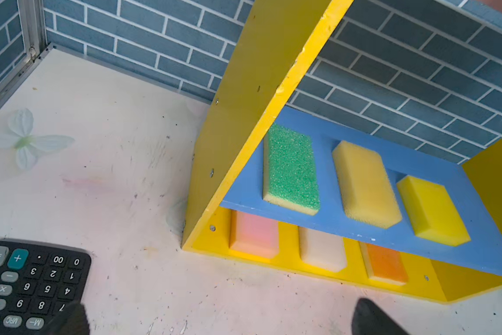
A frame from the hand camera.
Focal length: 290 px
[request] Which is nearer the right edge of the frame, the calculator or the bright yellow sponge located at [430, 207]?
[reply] the bright yellow sponge
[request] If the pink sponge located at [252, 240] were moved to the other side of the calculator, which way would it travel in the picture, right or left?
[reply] left
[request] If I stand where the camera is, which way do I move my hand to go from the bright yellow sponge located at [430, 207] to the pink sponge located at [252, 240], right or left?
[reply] left
